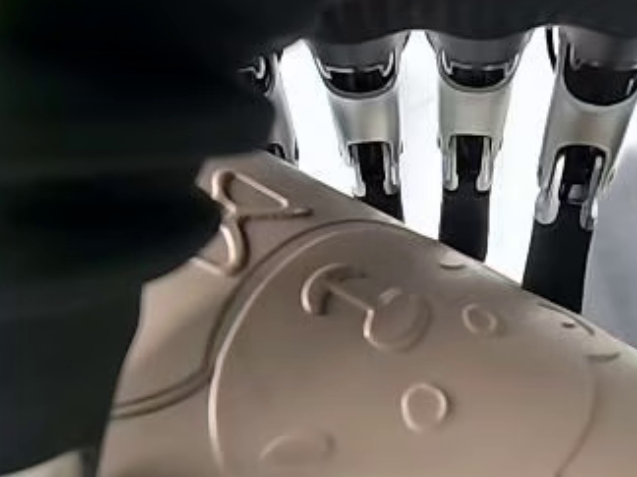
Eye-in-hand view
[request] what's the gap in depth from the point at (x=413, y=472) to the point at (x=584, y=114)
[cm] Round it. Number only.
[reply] 4
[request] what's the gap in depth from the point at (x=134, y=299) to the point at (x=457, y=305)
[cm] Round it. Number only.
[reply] 3
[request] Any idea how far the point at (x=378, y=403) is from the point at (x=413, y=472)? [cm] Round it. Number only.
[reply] 1
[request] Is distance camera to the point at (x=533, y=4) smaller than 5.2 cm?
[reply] nope
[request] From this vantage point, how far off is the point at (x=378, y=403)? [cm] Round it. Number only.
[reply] 8
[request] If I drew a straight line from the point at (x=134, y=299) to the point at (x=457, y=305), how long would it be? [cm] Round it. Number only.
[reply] 5
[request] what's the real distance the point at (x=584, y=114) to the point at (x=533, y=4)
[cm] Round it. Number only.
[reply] 4
